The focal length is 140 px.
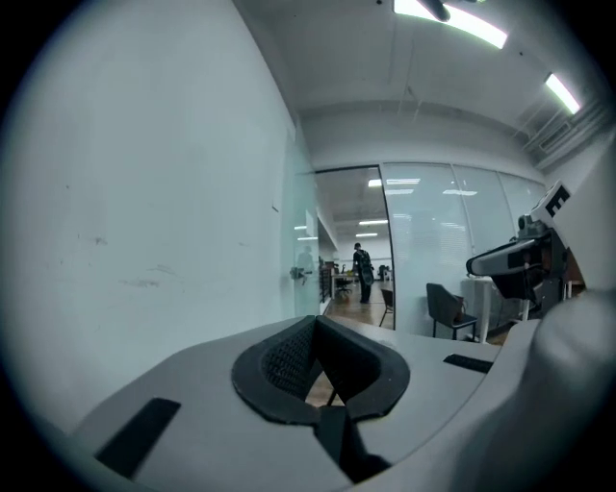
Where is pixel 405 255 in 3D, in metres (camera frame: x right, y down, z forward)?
(1.088, 0.106, 1.514)

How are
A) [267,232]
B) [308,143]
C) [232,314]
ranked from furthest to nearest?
[308,143] > [267,232] > [232,314]

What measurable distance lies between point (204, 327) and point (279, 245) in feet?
2.158

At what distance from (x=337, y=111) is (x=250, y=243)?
2545 mm

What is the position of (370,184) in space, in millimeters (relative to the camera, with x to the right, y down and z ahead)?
(1378, -1443, 3150)

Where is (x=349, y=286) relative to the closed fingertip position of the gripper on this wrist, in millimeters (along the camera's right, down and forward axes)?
(1443, 1498, 5197)

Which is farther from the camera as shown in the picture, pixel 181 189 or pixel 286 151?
pixel 286 151

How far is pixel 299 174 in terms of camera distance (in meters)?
1.256

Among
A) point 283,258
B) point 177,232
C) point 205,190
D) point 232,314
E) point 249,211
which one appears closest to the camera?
point 177,232

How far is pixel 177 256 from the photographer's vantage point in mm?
321

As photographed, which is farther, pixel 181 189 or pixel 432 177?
pixel 432 177

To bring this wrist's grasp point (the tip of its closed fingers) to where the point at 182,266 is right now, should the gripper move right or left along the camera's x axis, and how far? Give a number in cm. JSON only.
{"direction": "left", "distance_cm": 37.6}

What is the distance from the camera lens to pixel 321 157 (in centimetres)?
183.6

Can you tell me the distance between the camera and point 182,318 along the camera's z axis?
307 mm

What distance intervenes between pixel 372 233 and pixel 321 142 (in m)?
3.920

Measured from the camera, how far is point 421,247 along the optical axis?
1.474 meters

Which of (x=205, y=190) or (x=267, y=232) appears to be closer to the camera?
(x=205, y=190)

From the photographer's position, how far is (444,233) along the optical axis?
1.410 metres

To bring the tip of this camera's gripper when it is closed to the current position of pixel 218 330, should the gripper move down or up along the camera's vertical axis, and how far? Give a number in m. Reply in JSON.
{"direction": "down", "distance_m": 0.249}

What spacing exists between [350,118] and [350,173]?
123.7 centimetres

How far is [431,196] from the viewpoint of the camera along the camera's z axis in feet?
4.832

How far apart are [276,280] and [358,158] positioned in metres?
1.817

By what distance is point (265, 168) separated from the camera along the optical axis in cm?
80.2

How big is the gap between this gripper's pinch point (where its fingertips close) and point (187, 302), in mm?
444

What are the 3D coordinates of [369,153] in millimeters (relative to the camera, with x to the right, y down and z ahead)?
(768, -1243, 1680)

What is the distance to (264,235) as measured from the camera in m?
0.787

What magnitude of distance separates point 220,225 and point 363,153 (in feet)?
6.475
